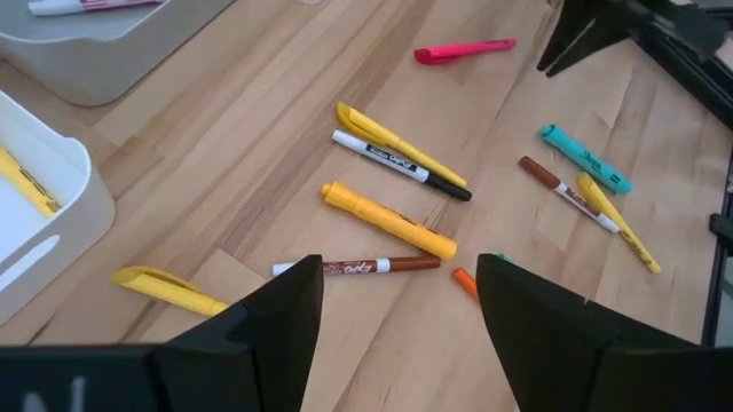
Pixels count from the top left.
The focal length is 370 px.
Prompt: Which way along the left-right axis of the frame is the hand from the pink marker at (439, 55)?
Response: Left

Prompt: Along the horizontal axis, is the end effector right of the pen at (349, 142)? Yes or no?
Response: Yes

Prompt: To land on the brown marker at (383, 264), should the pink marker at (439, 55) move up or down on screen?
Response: Down

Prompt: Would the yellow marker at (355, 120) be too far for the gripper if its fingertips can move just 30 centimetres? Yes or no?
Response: No

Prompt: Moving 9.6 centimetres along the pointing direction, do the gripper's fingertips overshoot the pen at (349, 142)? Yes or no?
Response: No

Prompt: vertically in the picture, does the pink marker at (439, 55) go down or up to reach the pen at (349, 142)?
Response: Down

